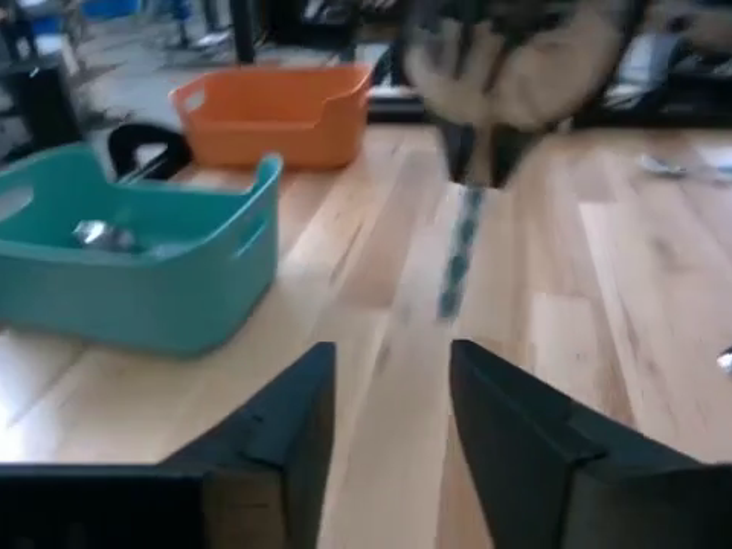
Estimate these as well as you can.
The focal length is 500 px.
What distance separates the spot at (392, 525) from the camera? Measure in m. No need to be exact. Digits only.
0.20
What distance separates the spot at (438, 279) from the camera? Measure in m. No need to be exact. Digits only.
0.35
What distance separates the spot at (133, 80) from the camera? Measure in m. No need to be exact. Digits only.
4.61
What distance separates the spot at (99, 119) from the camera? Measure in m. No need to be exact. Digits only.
3.53
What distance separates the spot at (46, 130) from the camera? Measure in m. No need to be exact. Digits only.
3.04
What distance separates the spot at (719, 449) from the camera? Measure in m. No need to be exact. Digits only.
0.22
